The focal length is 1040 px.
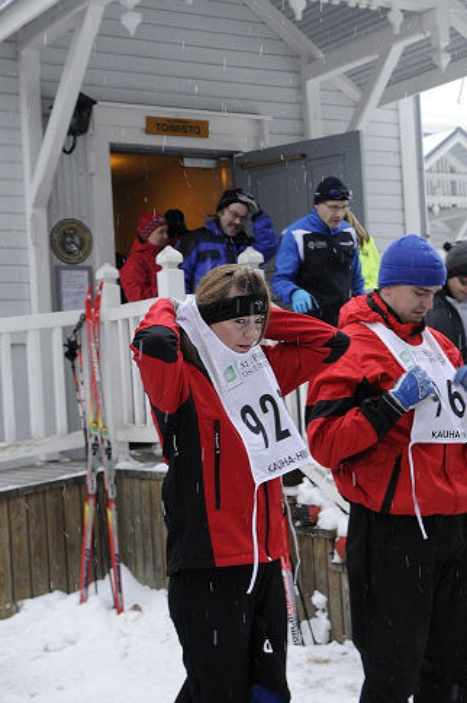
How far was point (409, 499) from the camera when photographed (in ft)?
9.74

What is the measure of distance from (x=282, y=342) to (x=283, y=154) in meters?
5.92

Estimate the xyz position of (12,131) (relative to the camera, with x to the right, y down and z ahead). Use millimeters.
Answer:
(-1714, -1708, 8028)

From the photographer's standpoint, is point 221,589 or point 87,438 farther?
point 87,438

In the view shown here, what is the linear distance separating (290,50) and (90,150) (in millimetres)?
2293

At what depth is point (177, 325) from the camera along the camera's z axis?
9.43 feet

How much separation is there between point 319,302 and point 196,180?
5.15 m

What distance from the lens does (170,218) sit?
7.61m

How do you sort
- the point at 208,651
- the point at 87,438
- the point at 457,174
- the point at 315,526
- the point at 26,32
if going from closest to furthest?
1. the point at 208,651
2. the point at 315,526
3. the point at 87,438
4. the point at 26,32
5. the point at 457,174

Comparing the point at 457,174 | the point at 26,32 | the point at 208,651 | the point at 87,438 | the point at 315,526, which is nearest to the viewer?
the point at 208,651

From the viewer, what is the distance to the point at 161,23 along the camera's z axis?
28.8 feet

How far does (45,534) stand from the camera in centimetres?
634

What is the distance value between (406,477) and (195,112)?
6389 millimetres

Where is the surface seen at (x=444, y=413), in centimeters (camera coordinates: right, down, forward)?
(62, 18, 305)

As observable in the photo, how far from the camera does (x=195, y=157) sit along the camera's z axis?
915 centimetres

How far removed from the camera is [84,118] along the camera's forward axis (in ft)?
27.0

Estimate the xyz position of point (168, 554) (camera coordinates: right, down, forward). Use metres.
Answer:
(-0.18, 0.56, 2.87)

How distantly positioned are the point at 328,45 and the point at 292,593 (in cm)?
582

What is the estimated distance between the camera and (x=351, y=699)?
445 centimetres

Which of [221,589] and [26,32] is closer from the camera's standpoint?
[221,589]

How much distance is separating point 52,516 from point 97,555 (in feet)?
1.24

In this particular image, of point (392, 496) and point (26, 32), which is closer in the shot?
point (392, 496)

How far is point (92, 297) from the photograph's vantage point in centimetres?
727
